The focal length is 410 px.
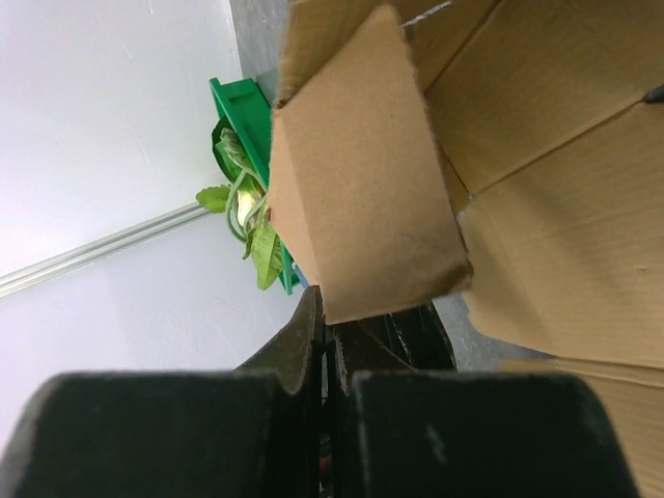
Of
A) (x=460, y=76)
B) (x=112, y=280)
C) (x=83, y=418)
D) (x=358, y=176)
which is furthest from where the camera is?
(x=112, y=280)

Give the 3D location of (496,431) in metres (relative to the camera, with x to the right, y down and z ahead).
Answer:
(0.013, 0.014, 0.031)

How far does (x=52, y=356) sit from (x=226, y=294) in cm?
36.5

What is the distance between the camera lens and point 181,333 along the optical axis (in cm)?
84.7

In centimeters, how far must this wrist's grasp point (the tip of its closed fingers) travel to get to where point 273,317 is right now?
73.9

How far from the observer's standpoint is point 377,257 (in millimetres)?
108

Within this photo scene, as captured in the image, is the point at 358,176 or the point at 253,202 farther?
the point at 253,202

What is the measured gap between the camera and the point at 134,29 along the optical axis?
550 millimetres

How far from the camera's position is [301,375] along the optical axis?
0.246 ft

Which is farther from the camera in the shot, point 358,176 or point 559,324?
point 559,324

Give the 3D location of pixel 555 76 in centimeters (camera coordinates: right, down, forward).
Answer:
(8.7, -6.7, 15.4)

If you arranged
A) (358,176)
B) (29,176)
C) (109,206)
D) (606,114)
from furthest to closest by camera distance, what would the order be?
1. (109,206)
2. (29,176)
3. (606,114)
4. (358,176)

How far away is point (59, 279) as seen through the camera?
34.33 inches

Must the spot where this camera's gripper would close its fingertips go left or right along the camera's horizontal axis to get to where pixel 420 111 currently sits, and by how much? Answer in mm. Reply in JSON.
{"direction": "right", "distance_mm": 24}

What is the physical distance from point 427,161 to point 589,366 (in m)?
0.169

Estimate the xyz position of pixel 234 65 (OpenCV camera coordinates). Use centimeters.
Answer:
(-15.9, -30.6, 67.2)

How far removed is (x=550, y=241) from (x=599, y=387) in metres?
0.080

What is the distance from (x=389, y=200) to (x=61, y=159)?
74.8 centimetres

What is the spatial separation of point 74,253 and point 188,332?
30.8 cm

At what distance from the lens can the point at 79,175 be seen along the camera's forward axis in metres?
0.719

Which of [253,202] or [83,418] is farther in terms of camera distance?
[253,202]

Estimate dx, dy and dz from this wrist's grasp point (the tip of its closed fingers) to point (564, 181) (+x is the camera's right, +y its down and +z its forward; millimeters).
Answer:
(102, -47, 21)

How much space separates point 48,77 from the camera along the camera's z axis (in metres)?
0.553

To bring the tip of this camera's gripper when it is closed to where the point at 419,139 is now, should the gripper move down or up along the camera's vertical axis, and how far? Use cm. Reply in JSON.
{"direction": "up", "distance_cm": 4.5}

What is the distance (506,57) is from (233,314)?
0.783 metres

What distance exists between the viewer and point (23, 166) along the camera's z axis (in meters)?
0.652

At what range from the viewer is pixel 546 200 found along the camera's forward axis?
0.185 metres
